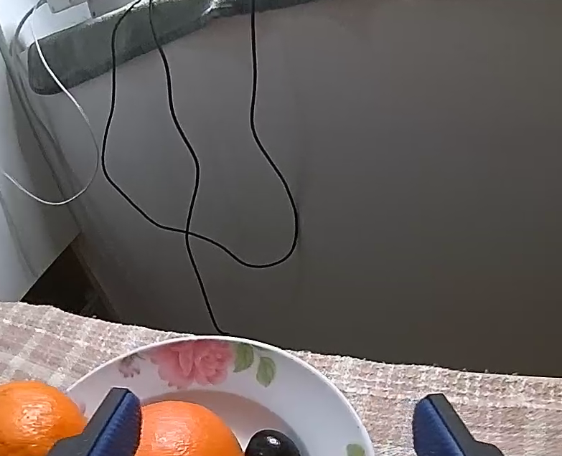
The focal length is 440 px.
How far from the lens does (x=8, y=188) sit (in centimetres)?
55.5

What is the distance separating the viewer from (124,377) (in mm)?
214

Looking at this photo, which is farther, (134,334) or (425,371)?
(134,334)

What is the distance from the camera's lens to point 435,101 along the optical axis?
405 mm

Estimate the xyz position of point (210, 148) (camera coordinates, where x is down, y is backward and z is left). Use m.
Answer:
(-0.094, -0.504, 0.081)

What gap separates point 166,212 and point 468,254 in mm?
394

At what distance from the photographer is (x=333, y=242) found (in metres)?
0.545

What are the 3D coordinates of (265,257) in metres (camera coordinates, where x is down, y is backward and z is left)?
(0.039, -0.588, 0.020)

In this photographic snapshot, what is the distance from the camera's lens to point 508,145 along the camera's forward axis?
0.402 metres

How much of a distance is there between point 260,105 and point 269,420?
347 mm

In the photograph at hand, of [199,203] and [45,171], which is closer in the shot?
[199,203]

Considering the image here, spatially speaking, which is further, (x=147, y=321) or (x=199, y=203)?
(x=147, y=321)

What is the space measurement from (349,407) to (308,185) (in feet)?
1.176

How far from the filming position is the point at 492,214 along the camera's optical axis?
0.452 metres

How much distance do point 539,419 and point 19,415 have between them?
0.762ft

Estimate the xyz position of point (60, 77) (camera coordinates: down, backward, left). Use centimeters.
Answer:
(-20.4, -50.1, 28.1)

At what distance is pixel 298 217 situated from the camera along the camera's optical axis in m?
0.540

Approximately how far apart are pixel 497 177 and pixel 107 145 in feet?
1.557

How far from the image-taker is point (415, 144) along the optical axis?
1.436ft

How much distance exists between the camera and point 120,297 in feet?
2.477

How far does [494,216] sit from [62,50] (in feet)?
1.826

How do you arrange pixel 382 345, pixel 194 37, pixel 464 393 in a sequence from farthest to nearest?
pixel 382 345 → pixel 194 37 → pixel 464 393

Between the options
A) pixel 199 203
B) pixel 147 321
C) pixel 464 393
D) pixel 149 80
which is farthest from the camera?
pixel 147 321
